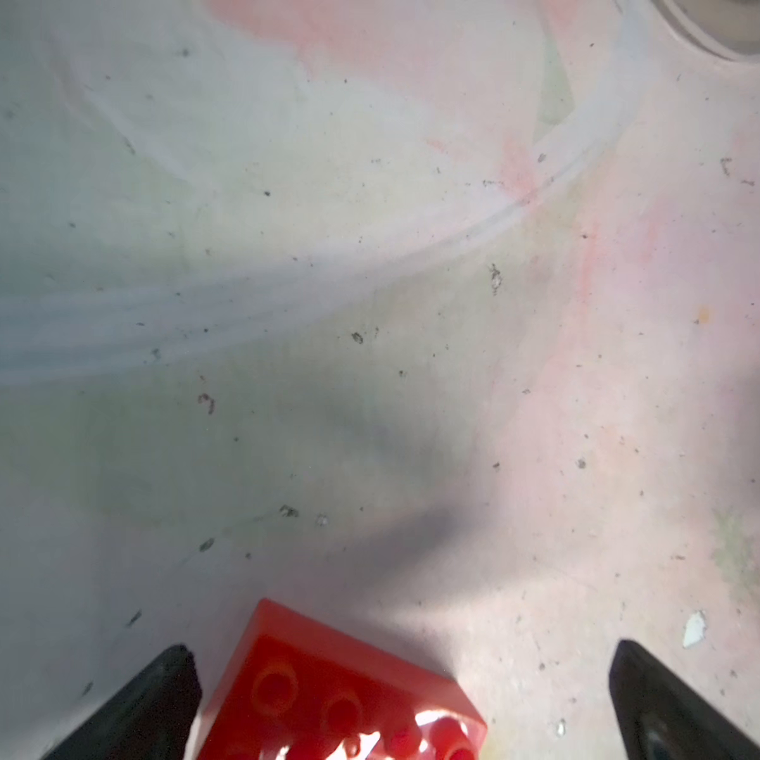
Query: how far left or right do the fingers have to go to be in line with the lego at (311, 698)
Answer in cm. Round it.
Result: Left 2 cm
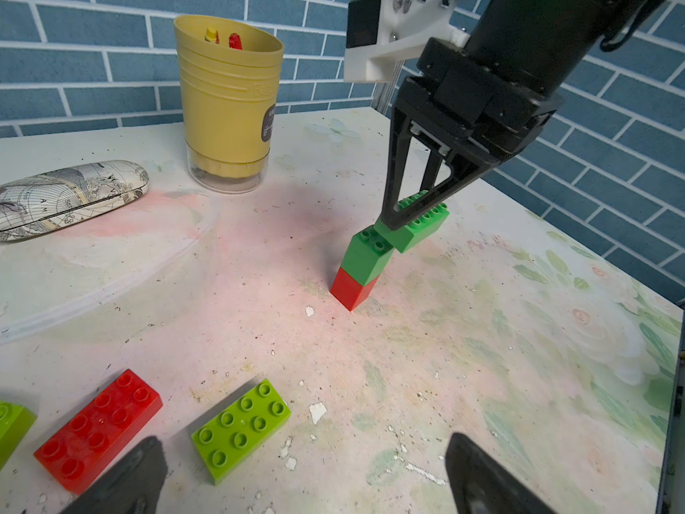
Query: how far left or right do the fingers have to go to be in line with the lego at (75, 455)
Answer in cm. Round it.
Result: Left 14 cm
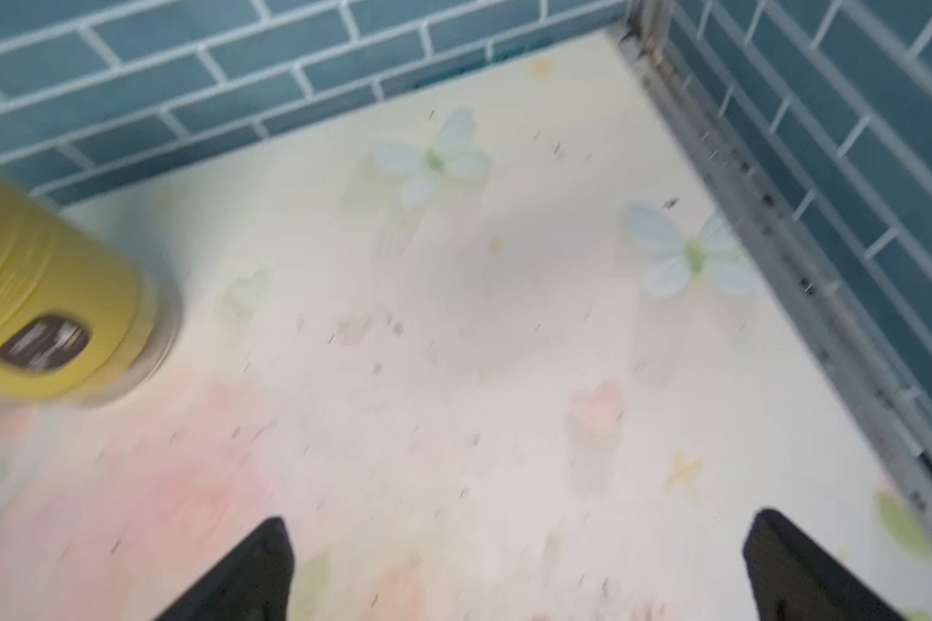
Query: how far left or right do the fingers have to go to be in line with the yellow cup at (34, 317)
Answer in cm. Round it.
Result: Left 29 cm
